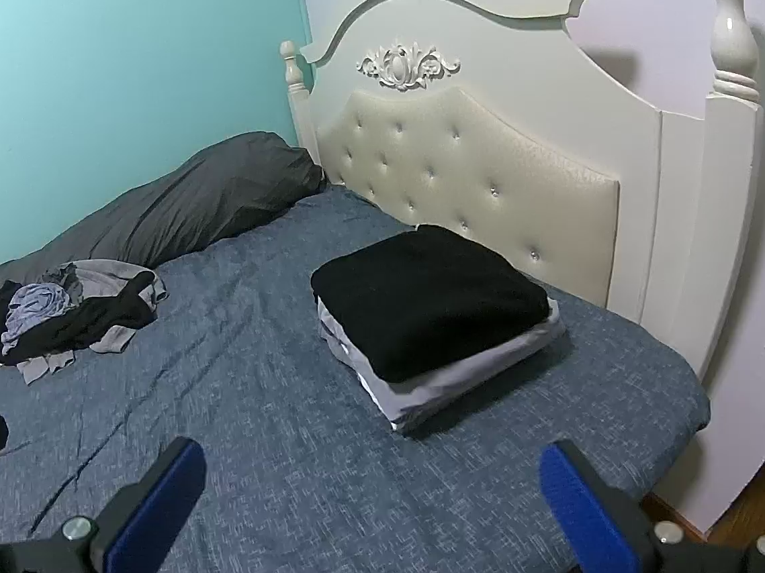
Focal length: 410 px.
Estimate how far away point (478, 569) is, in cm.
32.6
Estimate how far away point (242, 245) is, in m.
1.14
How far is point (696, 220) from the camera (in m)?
0.38
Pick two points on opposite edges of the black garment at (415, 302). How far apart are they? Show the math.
Actual span: about 22.6 cm
Edges: (344, 330), (511, 265)
Span in pixels = sqrt((511 - 344)^2 + (330 - 265)^2) = 179 px
